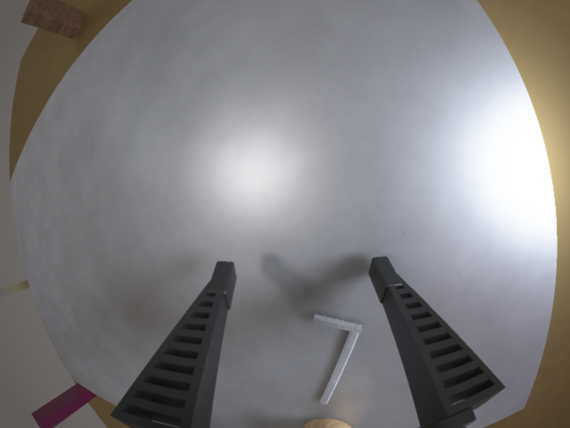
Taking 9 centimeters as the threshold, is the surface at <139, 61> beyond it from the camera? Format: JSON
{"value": true}
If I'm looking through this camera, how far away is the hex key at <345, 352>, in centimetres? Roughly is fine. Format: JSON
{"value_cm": 14}
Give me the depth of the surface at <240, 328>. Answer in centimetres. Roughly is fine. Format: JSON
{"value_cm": 17}
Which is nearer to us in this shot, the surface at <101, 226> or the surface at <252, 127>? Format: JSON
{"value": "surface at <252, 127>"}
